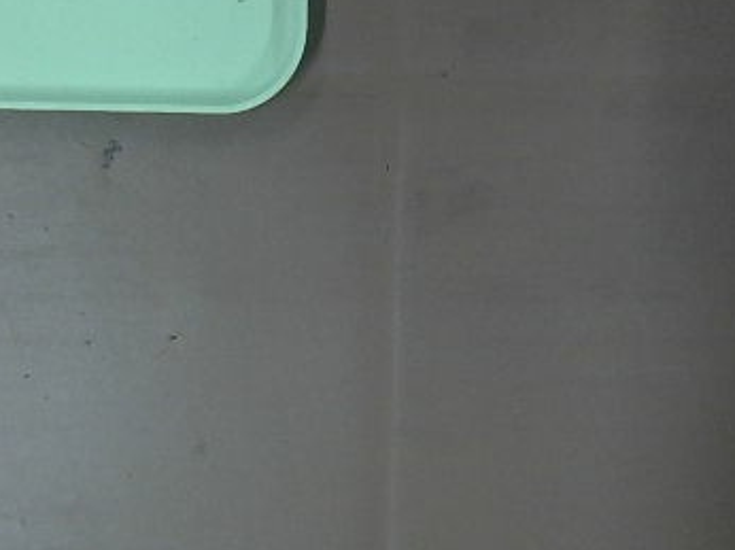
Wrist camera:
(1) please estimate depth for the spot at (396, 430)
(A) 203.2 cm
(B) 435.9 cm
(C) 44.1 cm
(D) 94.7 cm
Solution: (C)
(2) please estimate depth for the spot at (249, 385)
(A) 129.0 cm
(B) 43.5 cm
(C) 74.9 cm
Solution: (B)
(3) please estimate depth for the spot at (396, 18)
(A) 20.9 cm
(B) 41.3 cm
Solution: (B)
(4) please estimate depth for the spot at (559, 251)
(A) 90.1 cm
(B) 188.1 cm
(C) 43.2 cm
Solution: (C)
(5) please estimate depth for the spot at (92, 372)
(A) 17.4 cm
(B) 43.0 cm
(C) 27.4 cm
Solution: (B)
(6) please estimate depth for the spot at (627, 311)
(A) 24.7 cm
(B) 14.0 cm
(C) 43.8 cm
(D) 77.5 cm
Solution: (C)
